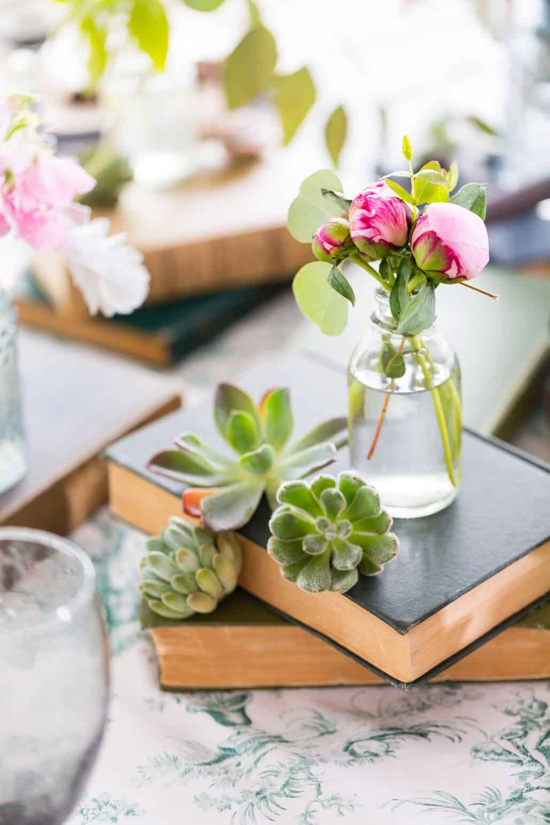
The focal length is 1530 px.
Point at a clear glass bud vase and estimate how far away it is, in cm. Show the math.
Location: (405, 416)
Edge pixels: (385, 290), (418, 516)
Size in pixels = √((418 − 385)² + (516 − 290)²) = 228 px
Real size ≈ 11.3 cm
Distance from the camera = focal length × real size ÷ size in pixels = 1530 × 11.3 ÷ 228 = 75.8 cm
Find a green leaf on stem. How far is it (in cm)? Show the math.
Location: (242, 65)
Edge pixels: (231, 108), (266, 29)
Size in pixels = √((266 − 231)² + (108 − 29)²) = 86 px
Real size ≈ 5.0 cm
Distance from the camera = focal length × real size ÷ size in pixels = 1530 × 5.0 ÷ 86 = 89.0 cm
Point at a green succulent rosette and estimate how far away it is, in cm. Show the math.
Location: (254, 461)
Edge pixels: (183, 494), (345, 418)
Size in pixels = √((345 − 183)² + (494 − 418)²) = 179 px
Real size ≈ 9.2 cm
Distance from the camera = focal length × real size ÷ size in pixels = 1530 × 9.2 ÷ 179 = 78.6 cm
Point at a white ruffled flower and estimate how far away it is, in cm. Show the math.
Location: (105, 269)
Edge pixels: (78, 226), (133, 310)
Size in pixels = √((133 − 78)² + (310 − 226)²) = 100 px
Real size ≈ 5.3 cm
Distance from the camera = focal length × real size ÷ size in pixels = 1530 × 5.3 ÷ 100 = 81.1 cm
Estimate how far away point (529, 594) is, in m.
0.770
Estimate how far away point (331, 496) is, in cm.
71.7
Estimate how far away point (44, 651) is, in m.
0.619
